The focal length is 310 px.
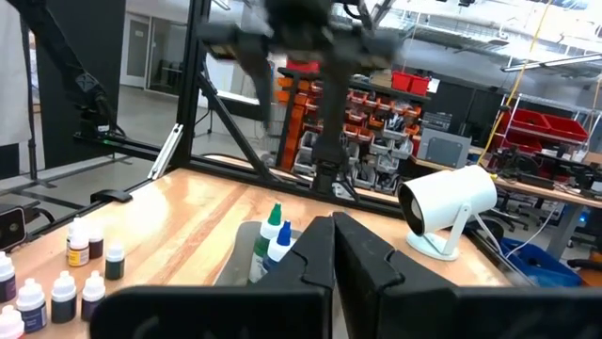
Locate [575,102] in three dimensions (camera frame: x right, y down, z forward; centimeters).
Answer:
(340.5, -86.4, 379.1)

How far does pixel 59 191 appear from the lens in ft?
7.29

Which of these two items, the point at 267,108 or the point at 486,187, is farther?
the point at 486,187

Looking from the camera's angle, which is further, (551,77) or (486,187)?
(551,77)

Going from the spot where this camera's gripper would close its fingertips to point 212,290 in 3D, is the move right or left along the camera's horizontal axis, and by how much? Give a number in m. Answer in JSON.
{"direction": "left", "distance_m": 0.021}

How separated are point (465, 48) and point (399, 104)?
264.3 centimetres

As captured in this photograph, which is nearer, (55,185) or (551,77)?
(55,185)

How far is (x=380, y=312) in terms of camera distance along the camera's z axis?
2.37 inches

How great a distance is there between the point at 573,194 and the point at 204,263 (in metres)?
2.80

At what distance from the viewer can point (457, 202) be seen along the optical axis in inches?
21.48

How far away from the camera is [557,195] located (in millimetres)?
2149

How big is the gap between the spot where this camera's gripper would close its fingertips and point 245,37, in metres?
0.22

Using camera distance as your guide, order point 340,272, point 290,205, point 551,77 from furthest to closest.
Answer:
point 551,77, point 290,205, point 340,272

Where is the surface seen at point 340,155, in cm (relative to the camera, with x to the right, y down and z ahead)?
(8.5, -3.5, 69.8)

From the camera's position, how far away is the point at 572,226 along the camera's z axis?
247.7 centimetres

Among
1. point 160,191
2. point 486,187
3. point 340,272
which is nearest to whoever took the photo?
point 340,272

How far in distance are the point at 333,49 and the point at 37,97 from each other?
9.060 ft

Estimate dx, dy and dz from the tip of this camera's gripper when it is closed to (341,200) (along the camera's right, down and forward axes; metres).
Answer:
(0.085, 0.051, 0.632)

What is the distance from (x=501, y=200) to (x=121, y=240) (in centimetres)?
412.1

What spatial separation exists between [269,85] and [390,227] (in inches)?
19.78

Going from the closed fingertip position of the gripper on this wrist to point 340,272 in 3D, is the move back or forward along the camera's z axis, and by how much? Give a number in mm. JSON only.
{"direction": "back", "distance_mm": 20}

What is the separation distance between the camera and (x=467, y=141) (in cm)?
217.0

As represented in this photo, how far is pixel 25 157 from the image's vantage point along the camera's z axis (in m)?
2.22

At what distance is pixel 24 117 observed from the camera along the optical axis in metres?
2.10

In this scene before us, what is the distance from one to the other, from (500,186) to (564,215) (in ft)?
2.79

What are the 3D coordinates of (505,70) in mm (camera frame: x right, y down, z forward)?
(2622, -1306, 3919)

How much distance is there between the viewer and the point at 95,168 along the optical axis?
9.111ft
